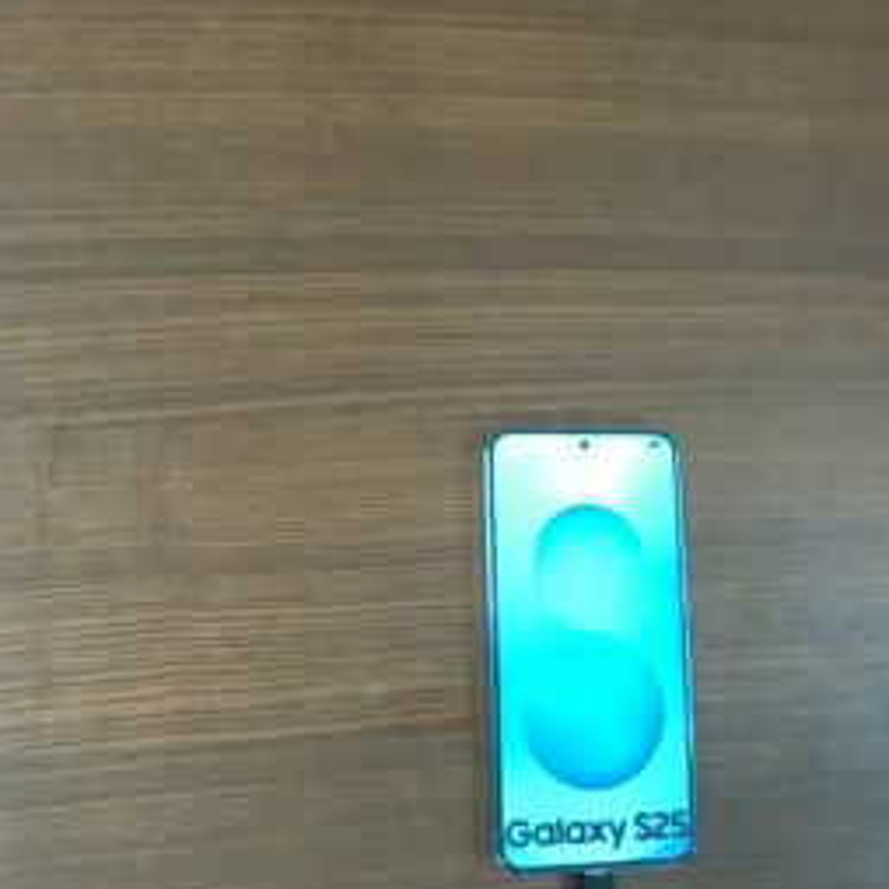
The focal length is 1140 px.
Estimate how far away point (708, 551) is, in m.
0.408
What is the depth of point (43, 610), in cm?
35.9
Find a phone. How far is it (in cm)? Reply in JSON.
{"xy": [589, 719], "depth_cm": 38.1}
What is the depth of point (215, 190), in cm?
39.1
